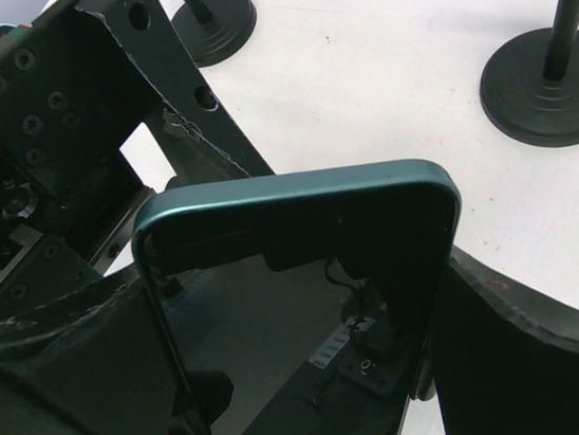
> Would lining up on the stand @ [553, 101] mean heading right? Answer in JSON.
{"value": true}
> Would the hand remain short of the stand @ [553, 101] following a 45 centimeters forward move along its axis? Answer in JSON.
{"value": false}
